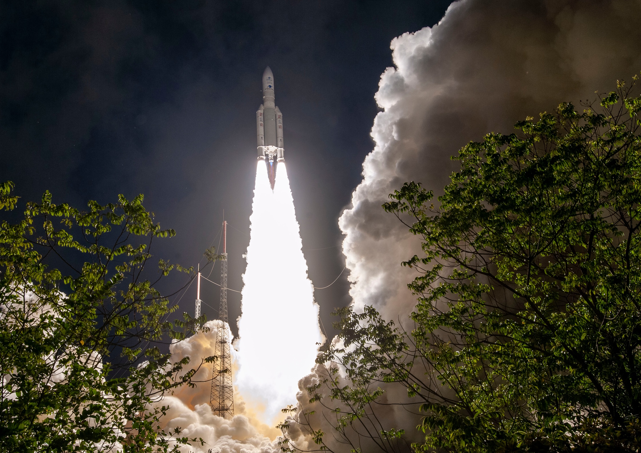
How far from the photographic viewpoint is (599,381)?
48.0ft

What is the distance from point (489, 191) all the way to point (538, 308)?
3712mm

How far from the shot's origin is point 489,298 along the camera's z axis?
18.9 meters

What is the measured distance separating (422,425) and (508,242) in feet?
22.0

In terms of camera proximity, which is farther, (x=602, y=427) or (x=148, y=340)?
(x=148, y=340)

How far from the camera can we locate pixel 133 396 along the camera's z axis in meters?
8.98

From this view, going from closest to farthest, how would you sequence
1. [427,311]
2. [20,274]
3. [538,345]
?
[20,274] → [538,345] → [427,311]

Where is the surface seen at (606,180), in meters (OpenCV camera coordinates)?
(7.15, -1.13, 12.98)

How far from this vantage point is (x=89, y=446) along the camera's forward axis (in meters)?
7.90

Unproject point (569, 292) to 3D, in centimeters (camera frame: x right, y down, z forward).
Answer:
(733, 199, 1505)

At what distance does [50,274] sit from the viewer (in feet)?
33.4

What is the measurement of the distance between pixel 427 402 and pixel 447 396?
2376 centimetres

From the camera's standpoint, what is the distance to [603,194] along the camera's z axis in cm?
2357

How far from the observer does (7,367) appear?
7.65 meters

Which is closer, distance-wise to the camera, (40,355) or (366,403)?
(40,355)

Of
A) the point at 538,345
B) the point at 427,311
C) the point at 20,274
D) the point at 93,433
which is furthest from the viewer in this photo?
the point at 427,311

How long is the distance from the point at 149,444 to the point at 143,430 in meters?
1.02

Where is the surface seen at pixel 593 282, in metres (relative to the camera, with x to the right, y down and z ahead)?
(7.50, 1.59, 14.12)

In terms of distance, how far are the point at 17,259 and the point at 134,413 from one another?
13.6 feet

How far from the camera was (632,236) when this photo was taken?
46.1 feet

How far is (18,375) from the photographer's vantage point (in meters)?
7.72

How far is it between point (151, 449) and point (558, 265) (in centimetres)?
1145

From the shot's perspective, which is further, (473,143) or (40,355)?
(473,143)
